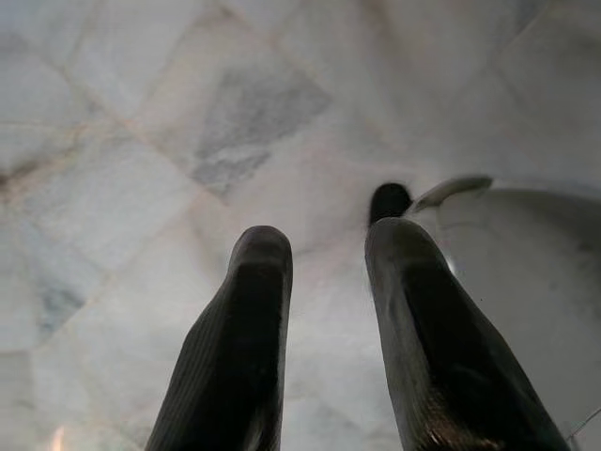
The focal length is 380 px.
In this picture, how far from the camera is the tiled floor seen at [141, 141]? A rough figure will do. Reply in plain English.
Estimated at 25 inches.
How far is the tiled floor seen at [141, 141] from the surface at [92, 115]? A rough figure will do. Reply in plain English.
That's roughly 4 inches.
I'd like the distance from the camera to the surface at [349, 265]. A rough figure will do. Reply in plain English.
Close to 25 inches.
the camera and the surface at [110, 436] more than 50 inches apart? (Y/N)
N.
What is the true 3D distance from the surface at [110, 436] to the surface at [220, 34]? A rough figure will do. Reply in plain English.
Roughly 29 inches.
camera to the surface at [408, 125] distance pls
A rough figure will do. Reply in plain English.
That's 24 inches.
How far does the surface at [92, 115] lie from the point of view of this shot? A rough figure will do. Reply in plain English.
It's about 25 inches away.
